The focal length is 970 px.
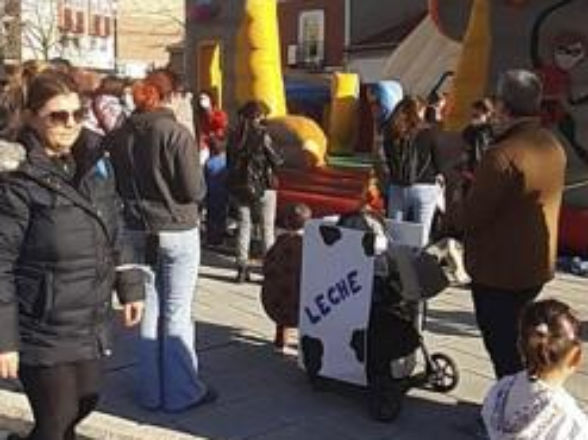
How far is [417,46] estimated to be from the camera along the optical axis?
792 inches

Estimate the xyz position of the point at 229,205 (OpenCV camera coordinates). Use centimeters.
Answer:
(-65, -15, 993)

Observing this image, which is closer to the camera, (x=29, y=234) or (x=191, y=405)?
(x=29, y=234)

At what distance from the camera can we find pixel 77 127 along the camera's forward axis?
3.62 meters

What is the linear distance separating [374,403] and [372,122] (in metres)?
11.9

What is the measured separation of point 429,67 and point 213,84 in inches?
239

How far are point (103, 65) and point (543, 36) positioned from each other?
6555cm

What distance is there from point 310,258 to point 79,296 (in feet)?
8.58

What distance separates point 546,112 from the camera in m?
10.7

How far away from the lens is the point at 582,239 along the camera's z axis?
34.6 feet

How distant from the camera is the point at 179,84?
580cm

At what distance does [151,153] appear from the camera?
5.46 meters

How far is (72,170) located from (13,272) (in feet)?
1.61

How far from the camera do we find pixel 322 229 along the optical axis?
19.7 ft

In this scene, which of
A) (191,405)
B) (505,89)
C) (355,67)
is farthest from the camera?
(355,67)

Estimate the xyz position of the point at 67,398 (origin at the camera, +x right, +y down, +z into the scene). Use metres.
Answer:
(-0.86, 0.68, 3.71)

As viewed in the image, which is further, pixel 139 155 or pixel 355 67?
pixel 355 67

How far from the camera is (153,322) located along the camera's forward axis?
5.58 meters

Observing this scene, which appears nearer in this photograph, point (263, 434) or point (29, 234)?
point (29, 234)

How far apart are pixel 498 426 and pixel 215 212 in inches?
331

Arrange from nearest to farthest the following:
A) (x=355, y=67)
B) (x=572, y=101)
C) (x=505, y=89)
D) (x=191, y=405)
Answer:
(x=505, y=89) < (x=191, y=405) < (x=572, y=101) < (x=355, y=67)

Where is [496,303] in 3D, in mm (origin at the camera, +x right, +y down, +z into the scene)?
(1025, 421, 4847)

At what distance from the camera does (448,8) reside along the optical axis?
688 inches
